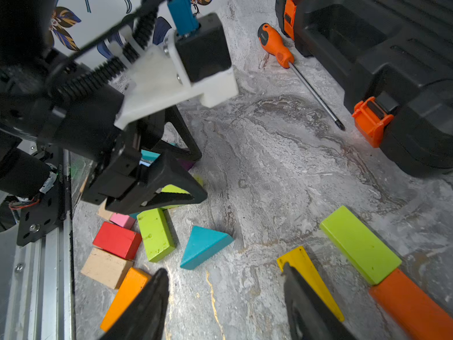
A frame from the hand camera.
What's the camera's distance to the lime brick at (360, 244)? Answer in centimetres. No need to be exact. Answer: 18 centimetres
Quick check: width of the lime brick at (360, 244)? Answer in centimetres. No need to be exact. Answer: 3 centimetres
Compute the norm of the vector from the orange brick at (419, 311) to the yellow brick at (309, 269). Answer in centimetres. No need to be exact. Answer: 8 centimetres
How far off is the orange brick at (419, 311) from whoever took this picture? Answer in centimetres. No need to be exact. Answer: 15 centimetres
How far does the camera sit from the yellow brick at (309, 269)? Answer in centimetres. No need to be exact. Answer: 18 centimetres
